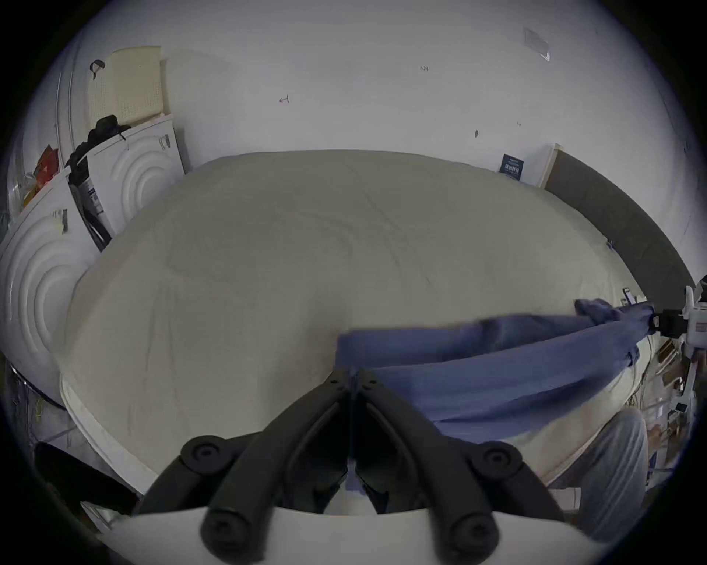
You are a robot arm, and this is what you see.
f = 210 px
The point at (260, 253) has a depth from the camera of 29.2 centimetres.
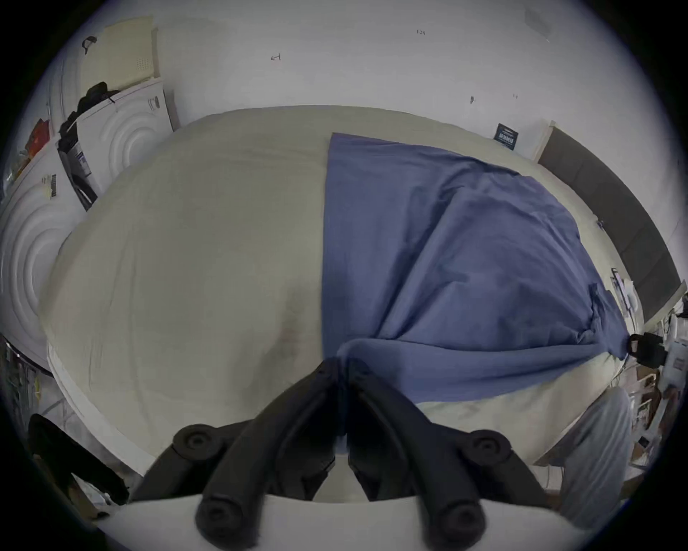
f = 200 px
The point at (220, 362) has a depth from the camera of 12.7 centimetres.
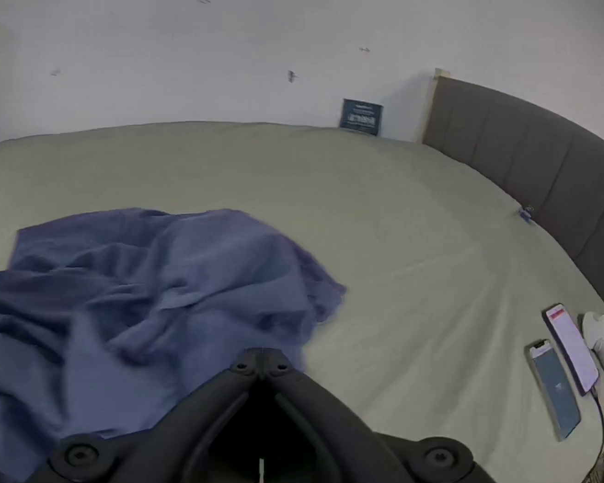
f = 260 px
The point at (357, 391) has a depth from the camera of 19.3 centimetres.
